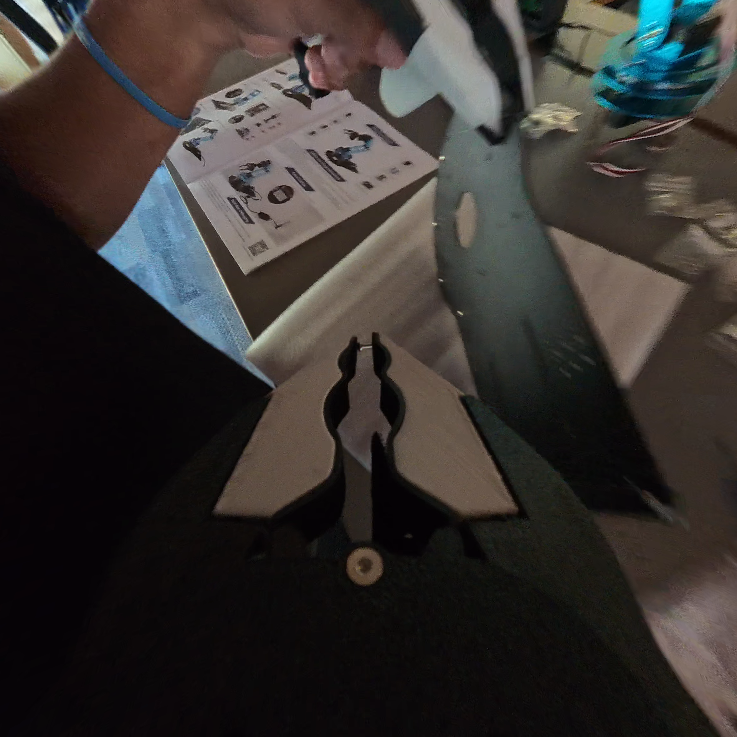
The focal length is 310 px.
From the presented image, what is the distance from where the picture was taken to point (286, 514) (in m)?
0.064

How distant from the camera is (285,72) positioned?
1.768ft

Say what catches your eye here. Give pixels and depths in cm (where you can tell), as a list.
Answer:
- foam sheet (359, 287): 32.0 cm
- black plate (498, 279): 20.1 cm
- leaflet (299, 167): 42.3 cm
- tiny silver screw (365, 347)

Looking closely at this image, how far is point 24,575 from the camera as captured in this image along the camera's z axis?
0.402ft

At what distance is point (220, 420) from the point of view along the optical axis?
23.0 centimetres

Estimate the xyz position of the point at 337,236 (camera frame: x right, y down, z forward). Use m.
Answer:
(-0.036, -0.155, 0.363)

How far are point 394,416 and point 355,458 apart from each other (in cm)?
15.8

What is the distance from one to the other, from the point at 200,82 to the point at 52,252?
5.96 inches

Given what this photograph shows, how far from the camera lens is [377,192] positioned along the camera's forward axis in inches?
15.25

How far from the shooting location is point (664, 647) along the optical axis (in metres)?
0.182

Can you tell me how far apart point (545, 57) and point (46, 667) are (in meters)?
0.808

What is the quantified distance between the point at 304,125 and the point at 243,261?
26.3cm

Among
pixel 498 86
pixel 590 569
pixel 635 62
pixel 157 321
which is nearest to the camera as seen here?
pixel 590 569

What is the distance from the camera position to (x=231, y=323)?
5.508 feet

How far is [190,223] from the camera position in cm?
206.3

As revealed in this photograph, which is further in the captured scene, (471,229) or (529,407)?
(471,229)

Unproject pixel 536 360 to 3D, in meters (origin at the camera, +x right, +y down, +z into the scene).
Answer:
(0.093, -0.005, 0.172)

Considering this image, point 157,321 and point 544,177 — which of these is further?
point 544,177
